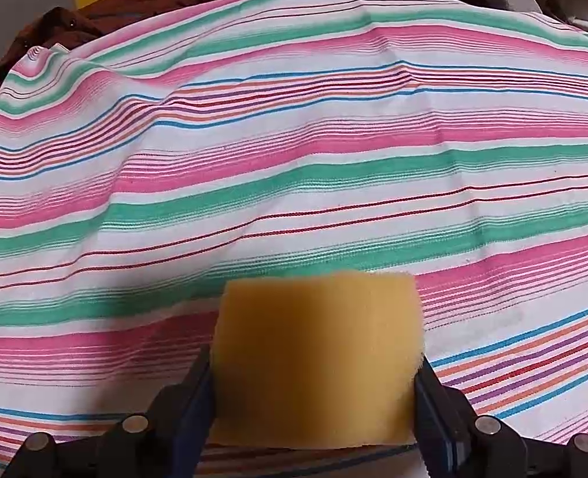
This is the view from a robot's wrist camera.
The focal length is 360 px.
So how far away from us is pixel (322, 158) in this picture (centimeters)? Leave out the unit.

17.4

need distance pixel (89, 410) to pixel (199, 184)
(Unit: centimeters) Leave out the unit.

12.0

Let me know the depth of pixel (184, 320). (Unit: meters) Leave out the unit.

0.142

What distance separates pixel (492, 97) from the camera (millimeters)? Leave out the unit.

191

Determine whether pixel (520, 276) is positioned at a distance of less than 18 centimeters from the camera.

yes

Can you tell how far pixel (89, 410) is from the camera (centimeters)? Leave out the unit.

12.4

